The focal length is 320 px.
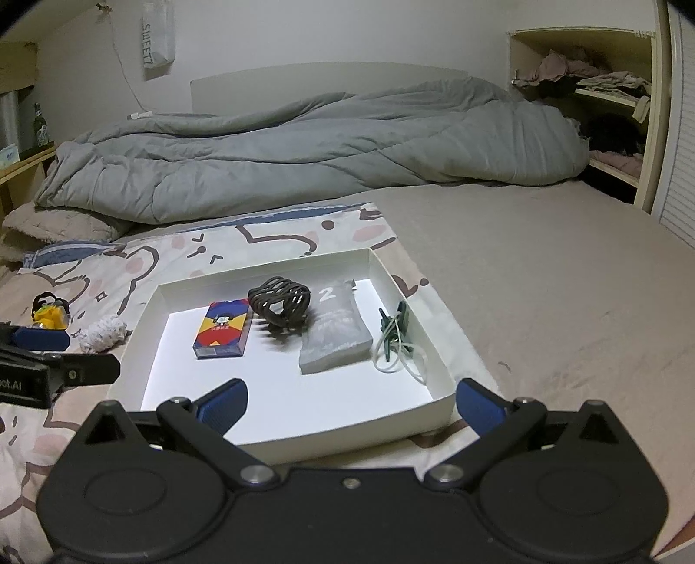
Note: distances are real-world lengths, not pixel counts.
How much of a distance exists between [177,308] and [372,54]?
4.020 feet

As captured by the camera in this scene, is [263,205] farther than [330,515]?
Yes

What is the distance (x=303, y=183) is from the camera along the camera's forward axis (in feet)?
2.495

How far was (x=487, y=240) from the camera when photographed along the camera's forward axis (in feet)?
1.913

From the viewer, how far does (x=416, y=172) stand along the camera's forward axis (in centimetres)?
82.5

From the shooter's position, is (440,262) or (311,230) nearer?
(440,262)

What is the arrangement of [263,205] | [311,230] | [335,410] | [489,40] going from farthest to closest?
[489,40]
[263,205]
[311,230]
[335,410]

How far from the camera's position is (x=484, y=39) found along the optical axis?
1.013 metres

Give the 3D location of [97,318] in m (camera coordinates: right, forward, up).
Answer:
(-0.437, 0.422, -0.029)

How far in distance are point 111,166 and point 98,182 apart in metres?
0.079

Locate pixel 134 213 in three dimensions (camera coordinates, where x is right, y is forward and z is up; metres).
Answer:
(-0.581, 0.685, 0.231)

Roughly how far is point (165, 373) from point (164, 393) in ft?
0.105

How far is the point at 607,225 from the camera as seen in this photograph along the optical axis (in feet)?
2.079

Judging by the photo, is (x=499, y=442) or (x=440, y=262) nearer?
(x=499, y=442)

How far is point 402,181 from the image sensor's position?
83.3 centimetres

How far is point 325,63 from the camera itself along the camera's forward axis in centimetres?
101.6

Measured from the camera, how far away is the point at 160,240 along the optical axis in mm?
570

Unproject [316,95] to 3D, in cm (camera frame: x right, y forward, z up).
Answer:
(-14.0, 99.5, 74.5)

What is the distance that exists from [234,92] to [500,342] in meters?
1.267

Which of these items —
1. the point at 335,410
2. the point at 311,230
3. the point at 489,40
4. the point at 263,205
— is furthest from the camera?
the point at 489,40

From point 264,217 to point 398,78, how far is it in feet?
3.029

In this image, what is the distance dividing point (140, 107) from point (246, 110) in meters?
0.486

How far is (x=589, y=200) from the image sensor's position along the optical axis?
30.13 inches
